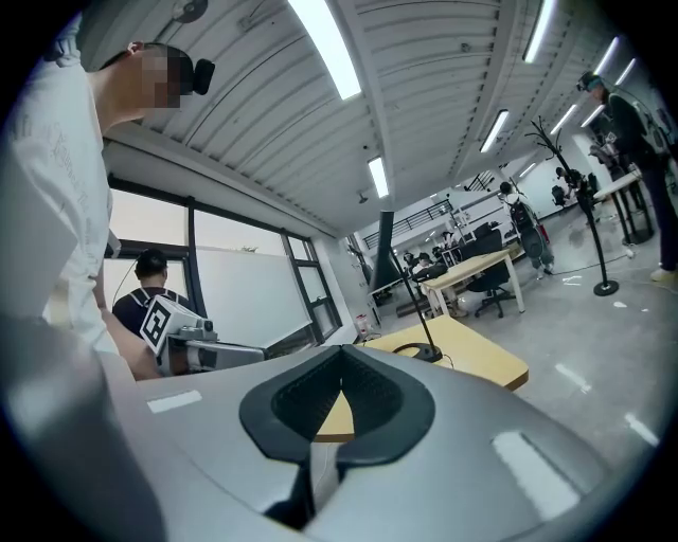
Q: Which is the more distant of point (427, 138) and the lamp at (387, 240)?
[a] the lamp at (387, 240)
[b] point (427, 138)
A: [b]
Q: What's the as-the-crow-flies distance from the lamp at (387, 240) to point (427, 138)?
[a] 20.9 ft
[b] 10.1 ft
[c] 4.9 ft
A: [b]
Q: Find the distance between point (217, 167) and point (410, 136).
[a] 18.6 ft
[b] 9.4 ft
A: [b]
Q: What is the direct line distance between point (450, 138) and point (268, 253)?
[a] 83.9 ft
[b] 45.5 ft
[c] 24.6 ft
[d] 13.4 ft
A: [d]
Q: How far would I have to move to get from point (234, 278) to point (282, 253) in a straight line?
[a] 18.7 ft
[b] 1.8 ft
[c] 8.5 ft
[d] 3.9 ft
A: [d]
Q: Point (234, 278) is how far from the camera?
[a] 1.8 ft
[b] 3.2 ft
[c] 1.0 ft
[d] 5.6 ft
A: [d]
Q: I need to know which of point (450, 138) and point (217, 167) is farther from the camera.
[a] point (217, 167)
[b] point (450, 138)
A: [b]
